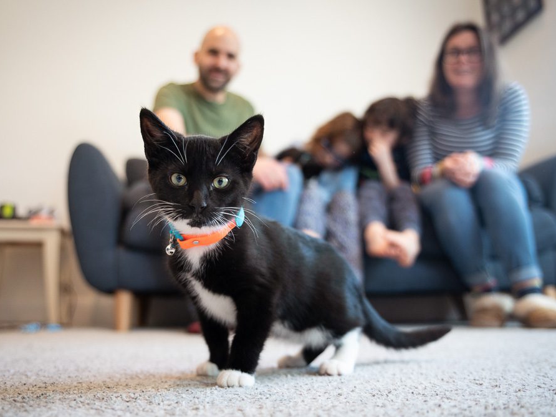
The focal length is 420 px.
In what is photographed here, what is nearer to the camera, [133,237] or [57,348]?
[57,348]

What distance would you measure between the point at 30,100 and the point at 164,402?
7.88ft

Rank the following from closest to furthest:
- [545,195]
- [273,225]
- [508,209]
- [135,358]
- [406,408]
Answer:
[406,408], [273,225], [135,358], [508,209], [545,195]

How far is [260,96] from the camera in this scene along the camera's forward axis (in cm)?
279

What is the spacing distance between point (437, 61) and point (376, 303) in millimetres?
1258

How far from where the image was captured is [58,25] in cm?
229

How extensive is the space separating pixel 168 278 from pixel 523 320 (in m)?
1.35

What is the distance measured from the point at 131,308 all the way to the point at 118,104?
4.39 feet

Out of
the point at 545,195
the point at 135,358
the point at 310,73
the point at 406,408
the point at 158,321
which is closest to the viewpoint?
the point at 406,408

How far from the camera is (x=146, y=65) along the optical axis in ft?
8.36

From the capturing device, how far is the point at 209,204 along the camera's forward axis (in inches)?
25.9

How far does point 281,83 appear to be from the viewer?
282 centimetres

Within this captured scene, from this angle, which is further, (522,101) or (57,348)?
(522,101)

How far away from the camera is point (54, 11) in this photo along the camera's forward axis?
88.1 inches

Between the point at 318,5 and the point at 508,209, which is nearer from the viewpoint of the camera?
the point at 508,209

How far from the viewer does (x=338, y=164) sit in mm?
1885

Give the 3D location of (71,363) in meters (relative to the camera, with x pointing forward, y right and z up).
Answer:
(0.89, -0.44, -0.33)

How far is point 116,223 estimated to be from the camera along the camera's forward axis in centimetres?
172

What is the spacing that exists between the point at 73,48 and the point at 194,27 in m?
0.74

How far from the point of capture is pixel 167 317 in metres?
2.33

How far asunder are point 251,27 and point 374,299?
6.26 feet

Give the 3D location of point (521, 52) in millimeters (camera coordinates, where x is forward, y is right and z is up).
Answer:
(2708, 1556, 997)

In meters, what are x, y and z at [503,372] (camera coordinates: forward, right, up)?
(0.76, 0.41, -0.30)
